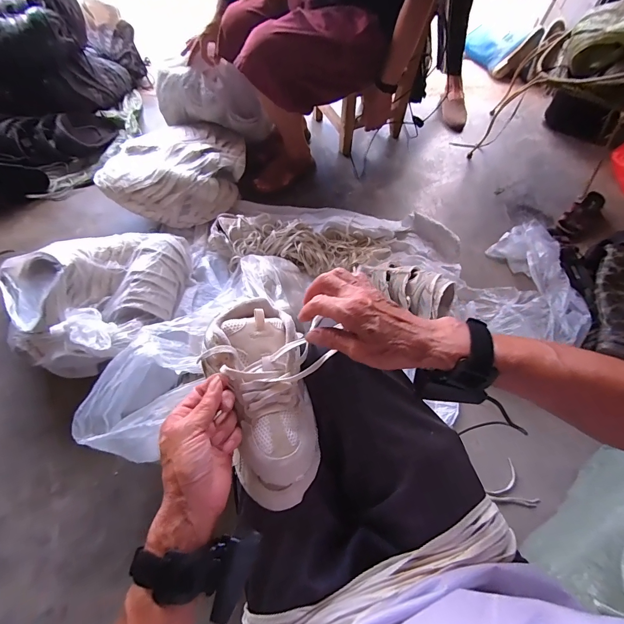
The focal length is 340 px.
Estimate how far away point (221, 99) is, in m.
1.097
